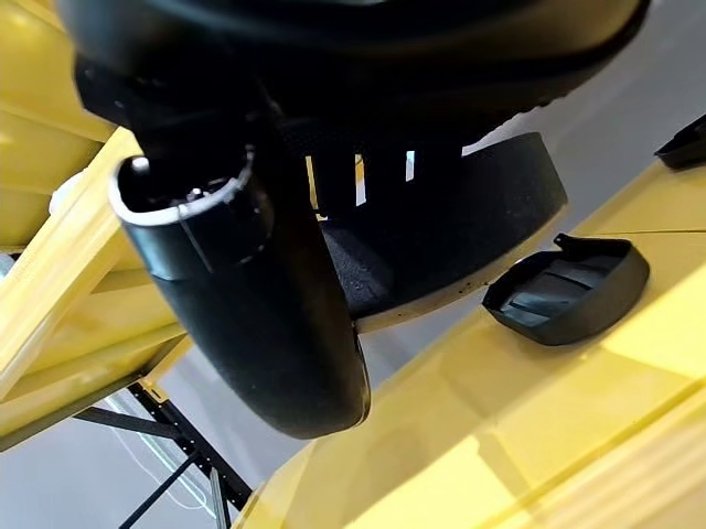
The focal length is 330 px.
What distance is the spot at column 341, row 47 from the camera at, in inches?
1.9
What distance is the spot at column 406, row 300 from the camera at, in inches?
3.3
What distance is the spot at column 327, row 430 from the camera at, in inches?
3.5
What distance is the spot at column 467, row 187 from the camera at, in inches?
3.4
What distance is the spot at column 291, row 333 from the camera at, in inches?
2.8
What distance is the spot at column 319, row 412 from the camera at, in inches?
3.2
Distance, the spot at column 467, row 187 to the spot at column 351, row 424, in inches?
2.8
